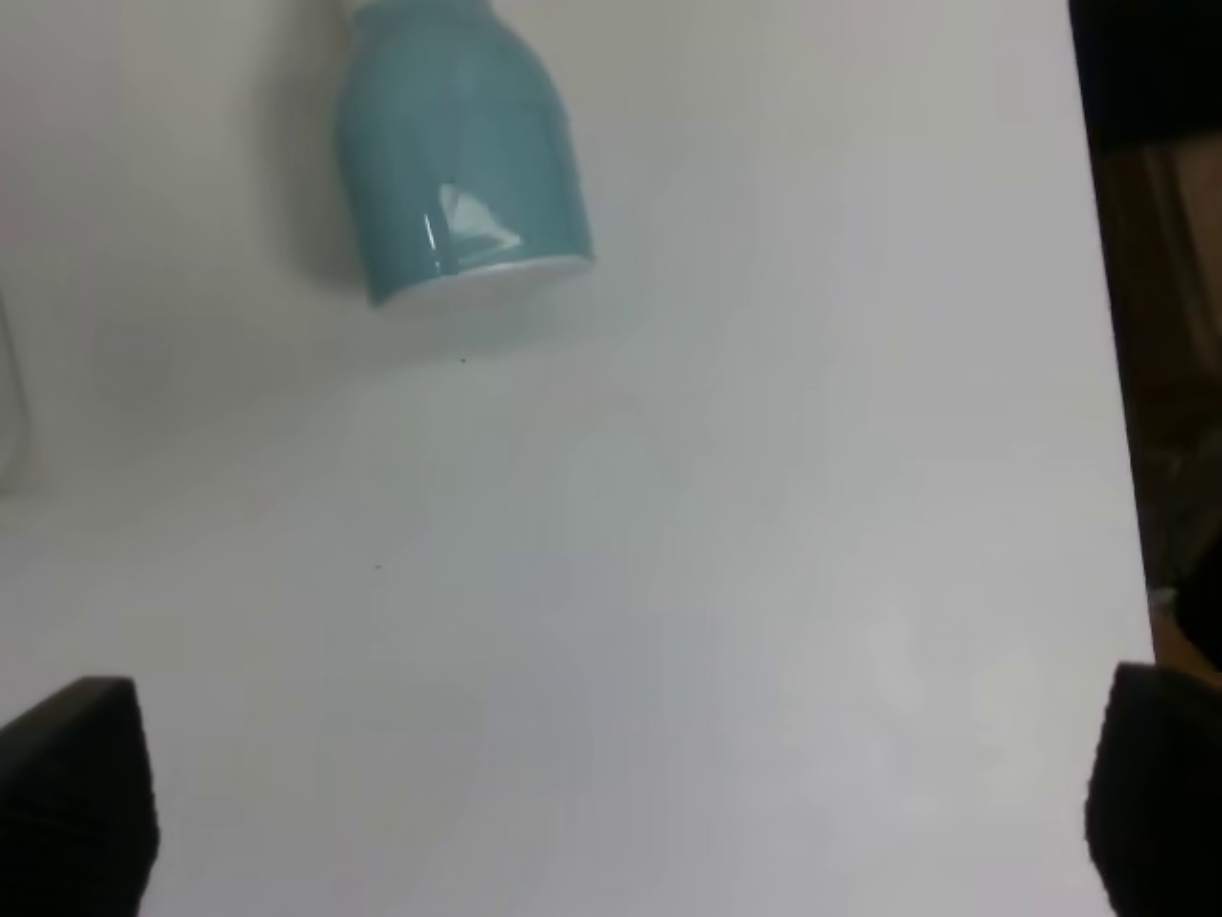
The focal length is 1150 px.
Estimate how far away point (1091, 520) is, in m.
0.389
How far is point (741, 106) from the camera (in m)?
0.376
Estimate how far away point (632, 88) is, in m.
0.373
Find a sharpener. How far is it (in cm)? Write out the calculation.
Location: (461, 157)
Edges: (339, 171), (567, 123)
Span in the image = √((567 - 339)² + (171 - 123)²) = 233 px
Physical span ≈ 6.1 cm
Distance from the camera = focal length × physical span / span in the image = 1150 × 6.1 / 233 = 30.1 cm
